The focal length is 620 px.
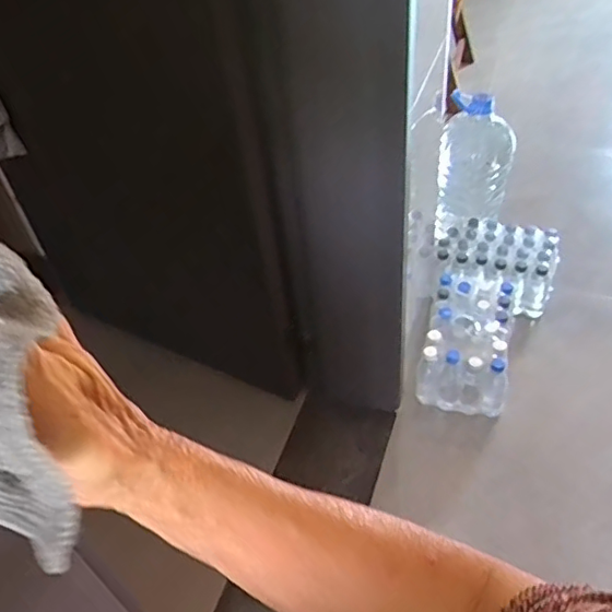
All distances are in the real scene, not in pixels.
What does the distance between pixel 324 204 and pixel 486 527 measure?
835mm

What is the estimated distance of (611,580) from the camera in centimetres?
122.6

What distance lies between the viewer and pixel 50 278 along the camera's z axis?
174.6cm

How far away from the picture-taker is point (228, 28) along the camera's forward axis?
1018 millimetres

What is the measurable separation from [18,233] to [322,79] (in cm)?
108.9

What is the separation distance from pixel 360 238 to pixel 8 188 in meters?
0.986

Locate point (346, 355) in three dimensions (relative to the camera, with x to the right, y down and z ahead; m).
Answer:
(0.098, 0.119, 1.480)

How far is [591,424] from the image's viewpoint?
1468mm

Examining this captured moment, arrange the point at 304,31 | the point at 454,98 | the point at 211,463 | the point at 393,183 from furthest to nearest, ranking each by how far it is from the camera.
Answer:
the point at 454,98 > the point at 393,183 > the point at 304,31 > the point at 211,463

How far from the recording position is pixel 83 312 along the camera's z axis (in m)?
1.798

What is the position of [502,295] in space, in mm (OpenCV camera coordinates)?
(492, -26, 1552)

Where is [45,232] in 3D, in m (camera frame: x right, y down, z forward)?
(-0.707, -0.200, 1.678)

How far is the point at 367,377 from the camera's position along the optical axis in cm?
152.2

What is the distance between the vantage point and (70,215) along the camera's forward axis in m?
1.610

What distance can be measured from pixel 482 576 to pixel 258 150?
0.980 metres

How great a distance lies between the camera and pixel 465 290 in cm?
158.7

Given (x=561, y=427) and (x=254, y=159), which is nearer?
(x=254, y=159)

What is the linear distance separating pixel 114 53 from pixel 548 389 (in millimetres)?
1249

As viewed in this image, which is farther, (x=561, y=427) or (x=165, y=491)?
(x=561, y=427)

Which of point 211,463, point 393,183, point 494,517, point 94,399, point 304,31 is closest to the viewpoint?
point 94,399

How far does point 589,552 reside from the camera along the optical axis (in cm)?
126.2

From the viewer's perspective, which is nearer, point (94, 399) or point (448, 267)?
point (94, 399)

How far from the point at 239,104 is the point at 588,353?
110.4 cm
